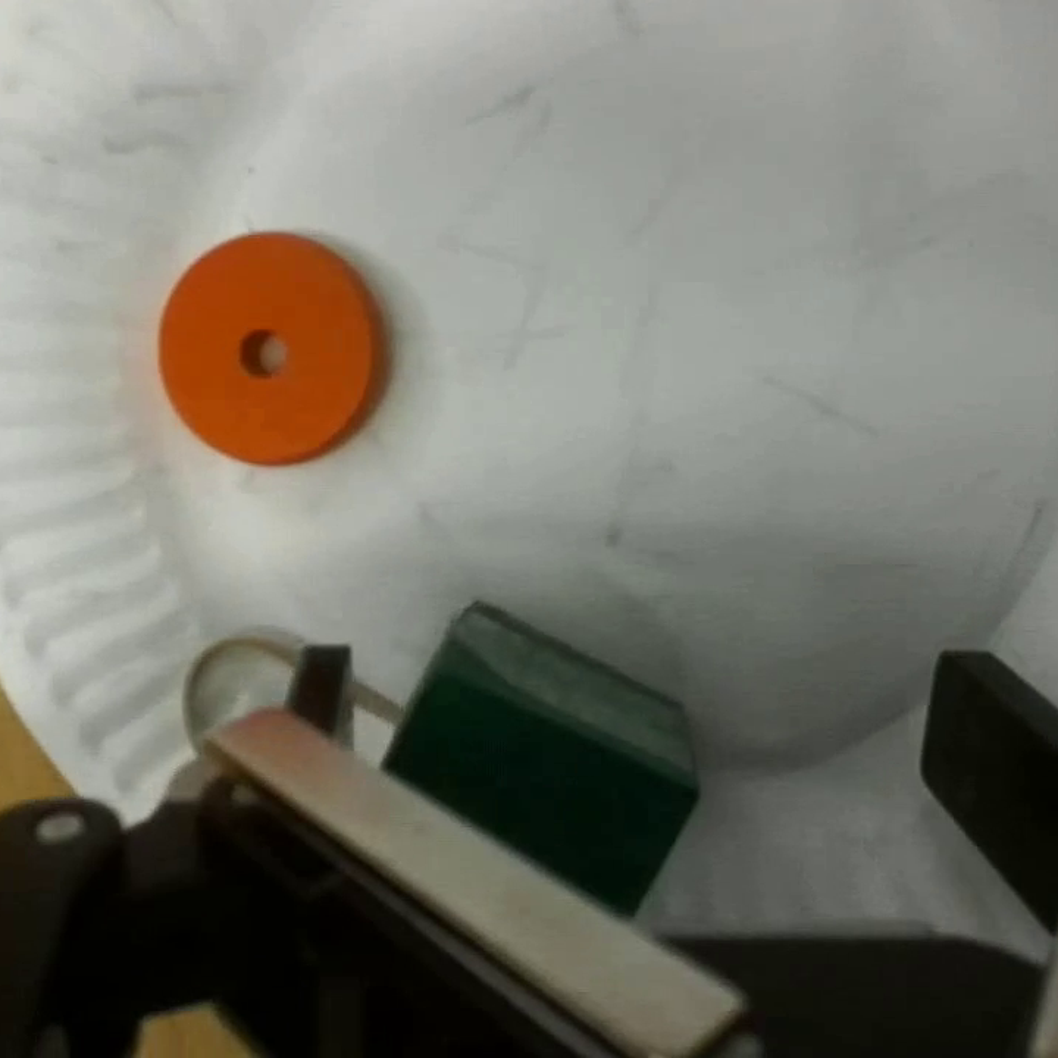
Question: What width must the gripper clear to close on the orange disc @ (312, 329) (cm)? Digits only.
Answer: 4.0

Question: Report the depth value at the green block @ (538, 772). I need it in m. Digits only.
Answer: 0.151

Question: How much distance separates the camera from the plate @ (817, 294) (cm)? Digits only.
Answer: 17.2

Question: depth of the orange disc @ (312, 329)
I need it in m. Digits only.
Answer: 0.180

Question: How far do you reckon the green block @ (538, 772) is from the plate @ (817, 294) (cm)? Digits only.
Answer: 8.8

